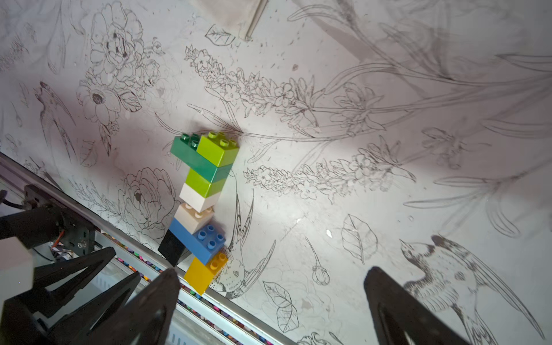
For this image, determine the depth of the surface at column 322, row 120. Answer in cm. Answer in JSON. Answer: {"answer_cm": 19.3}
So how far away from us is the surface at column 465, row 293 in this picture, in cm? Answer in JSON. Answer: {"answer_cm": 17.4}
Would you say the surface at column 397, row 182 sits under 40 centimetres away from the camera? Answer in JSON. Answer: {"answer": true}
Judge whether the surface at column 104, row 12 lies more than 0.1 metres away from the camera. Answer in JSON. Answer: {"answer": true}
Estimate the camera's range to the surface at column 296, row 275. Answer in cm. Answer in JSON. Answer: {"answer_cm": 22.8}
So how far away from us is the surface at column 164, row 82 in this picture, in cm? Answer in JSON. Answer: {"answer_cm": 25.0}
